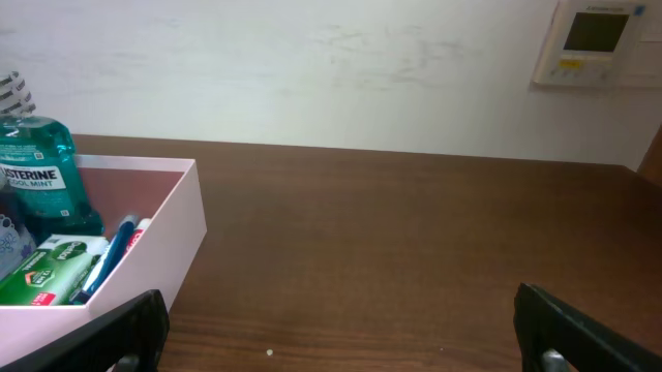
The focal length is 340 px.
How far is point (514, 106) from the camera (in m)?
0.57
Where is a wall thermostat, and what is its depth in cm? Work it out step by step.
Pixel: (598, 41)
Opposite edges: (546, 40), (634, 45)
Size in pixels = √((634 - 546)² + (45 - 40)²) = 88 px
Physical size ≈ 13.3 cm
Depth = focal length × physical size / size in pixels = 340 × 13.3 / 88 = 51.4 cm
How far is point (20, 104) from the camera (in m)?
0.29
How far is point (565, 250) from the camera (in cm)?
39.5
